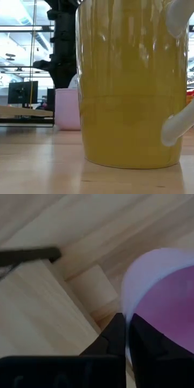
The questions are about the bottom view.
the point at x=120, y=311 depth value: 20 cm
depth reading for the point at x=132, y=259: 18 cm
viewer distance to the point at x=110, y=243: 17 cm
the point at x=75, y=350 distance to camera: 17 cm
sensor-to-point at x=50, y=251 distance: 16 cm
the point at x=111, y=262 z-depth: 18 cm
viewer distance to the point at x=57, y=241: 18 cm
